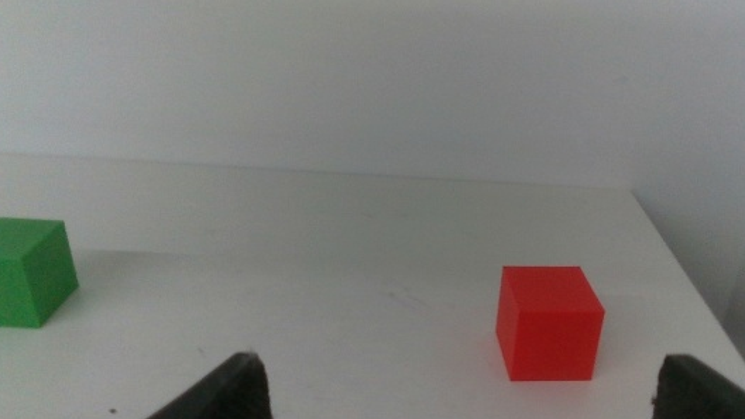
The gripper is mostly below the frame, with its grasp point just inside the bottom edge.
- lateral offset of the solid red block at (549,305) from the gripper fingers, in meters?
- right: 0.060 m
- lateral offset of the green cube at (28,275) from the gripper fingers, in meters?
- left: 0.249 m
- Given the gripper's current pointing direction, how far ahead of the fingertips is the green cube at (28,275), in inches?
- 9.8 in
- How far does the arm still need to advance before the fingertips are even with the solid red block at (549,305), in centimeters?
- 22.0 cm
